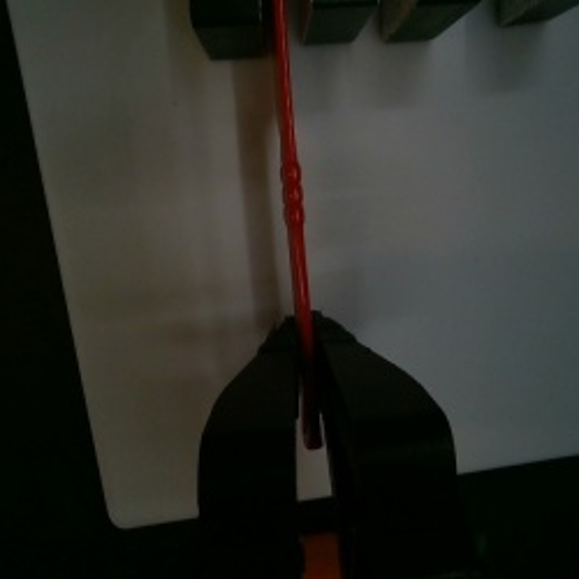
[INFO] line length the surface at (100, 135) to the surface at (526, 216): 20 cm.
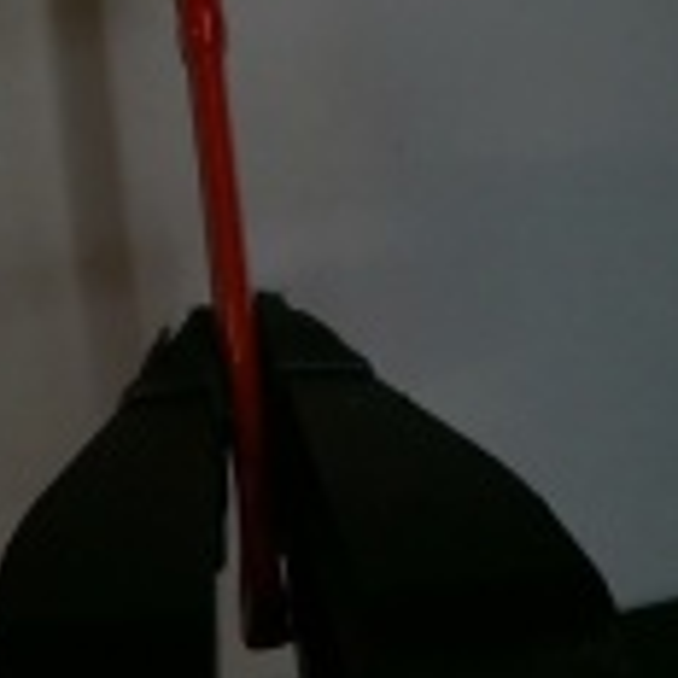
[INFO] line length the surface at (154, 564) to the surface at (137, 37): 11 cm.
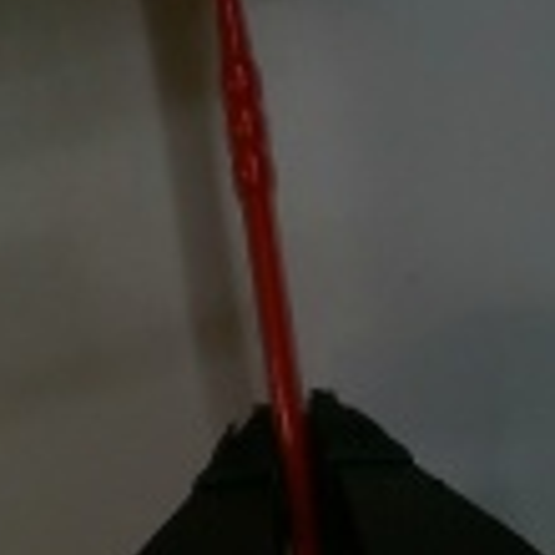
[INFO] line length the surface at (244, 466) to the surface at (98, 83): 8 cm.
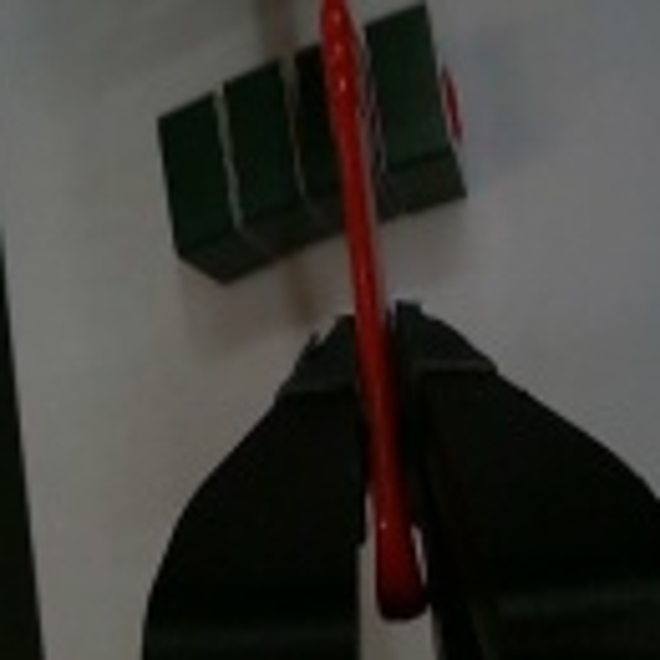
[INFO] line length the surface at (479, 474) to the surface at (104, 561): 21 cm.
